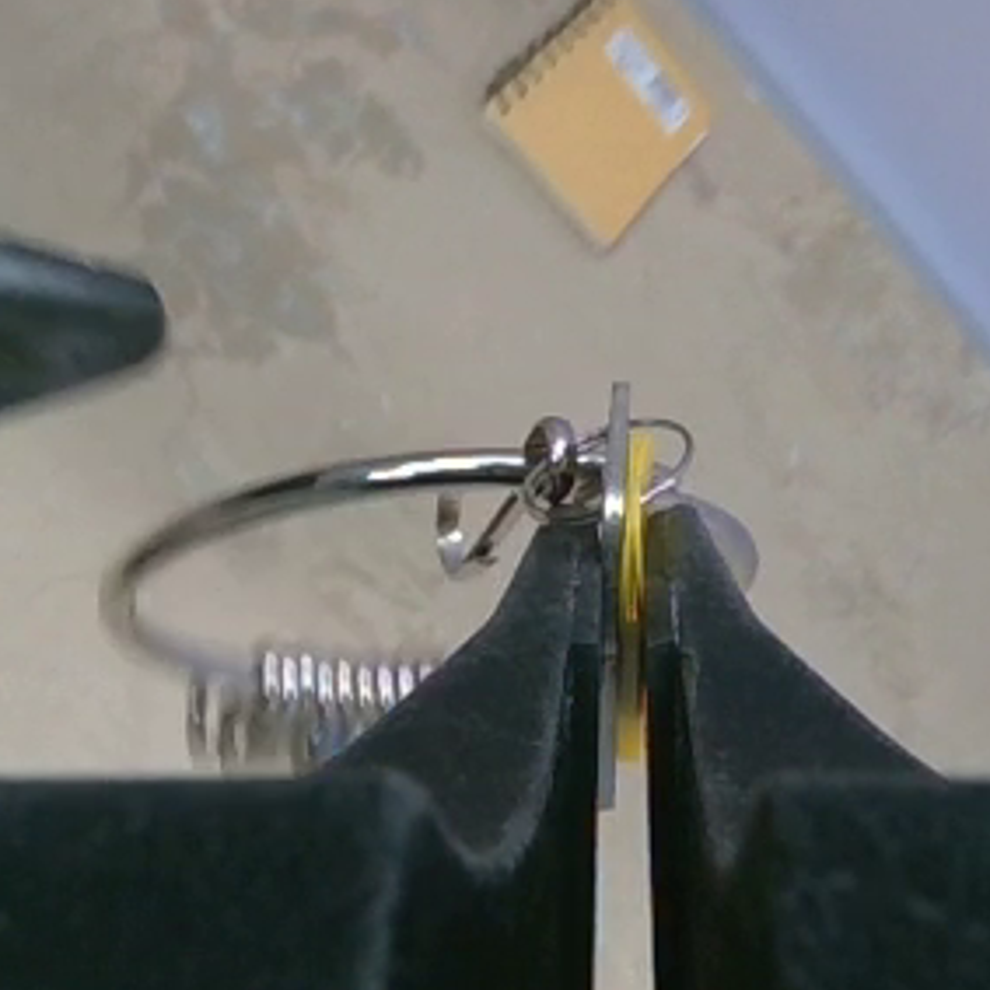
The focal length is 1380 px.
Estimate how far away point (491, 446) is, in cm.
54.6
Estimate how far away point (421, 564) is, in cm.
51.5
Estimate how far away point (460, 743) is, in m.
0.083
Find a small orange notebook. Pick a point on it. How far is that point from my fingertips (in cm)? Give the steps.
Where the fingertips would meet: pixel (625, 528), depth ~ 15.0 cm
Small orange notebook: pixel (599, 110), depth ~ 60.9 cm
Forward = object depth - fingertip depth = 60.9 - 15.0 = 45.9 cm
Right of the fingertips ~ -1.5 cm
Down from the fingertips ~ -13.6 cm
Total distance = sqrt(forward**2 + right**2 + down**2) = sqrt(45.9**2 + (-1.5)**2 + (-13.6)**2) = 47.9 cm
